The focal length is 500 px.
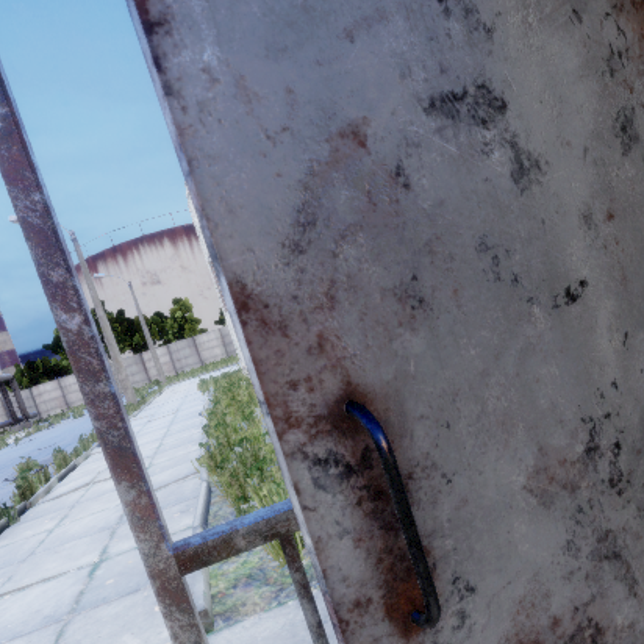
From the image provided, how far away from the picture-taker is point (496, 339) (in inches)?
40.2

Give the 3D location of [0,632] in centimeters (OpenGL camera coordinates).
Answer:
(-247, -239, -350)

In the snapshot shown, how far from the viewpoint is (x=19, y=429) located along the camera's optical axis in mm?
44409

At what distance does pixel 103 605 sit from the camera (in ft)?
11.3

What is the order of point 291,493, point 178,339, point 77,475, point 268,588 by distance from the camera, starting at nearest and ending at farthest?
point 291,493, point 268,588, point 77,475, point 178,339

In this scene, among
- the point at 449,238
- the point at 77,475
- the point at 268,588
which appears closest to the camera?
the point at 449,238

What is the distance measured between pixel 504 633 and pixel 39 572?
506cm

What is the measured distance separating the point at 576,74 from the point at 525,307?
0.53 m

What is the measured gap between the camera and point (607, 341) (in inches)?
44.8

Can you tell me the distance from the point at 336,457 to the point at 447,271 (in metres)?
0.42

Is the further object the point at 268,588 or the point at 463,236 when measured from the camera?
the point at 268,588

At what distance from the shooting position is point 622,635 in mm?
1071

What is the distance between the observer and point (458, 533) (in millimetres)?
940

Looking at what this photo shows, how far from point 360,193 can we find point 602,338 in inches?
25.2

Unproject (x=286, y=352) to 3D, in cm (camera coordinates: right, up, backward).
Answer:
(-6, -6, -85)

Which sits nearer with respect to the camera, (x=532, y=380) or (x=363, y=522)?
(x=363, y=522)

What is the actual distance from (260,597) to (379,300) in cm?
273

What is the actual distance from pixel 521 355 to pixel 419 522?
40 cm

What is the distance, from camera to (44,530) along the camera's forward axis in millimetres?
6122

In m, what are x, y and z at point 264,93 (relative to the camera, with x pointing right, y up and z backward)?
(-0.10, 0.38, -0.89)

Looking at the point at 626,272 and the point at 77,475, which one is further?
the point at 77,475

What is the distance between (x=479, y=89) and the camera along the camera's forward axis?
1069mm

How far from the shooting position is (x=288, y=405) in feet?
2.75
